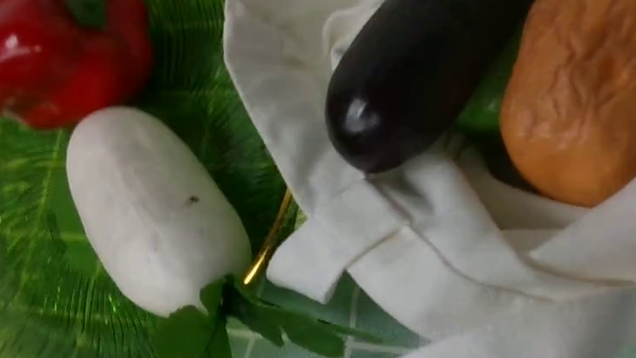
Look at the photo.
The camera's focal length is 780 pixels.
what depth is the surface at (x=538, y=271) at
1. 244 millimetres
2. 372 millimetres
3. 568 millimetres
1. 244 millimetres
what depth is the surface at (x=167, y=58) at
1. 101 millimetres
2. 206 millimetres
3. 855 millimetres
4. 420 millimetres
4. 420 millimetres
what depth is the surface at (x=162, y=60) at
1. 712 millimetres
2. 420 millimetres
2. 420 millimetres
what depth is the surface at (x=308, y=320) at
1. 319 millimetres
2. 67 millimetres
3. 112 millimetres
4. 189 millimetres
1. 319 millimetres
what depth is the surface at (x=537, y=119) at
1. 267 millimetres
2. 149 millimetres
1. 267 millimetres
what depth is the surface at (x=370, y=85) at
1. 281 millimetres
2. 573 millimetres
1. 281 millimetres
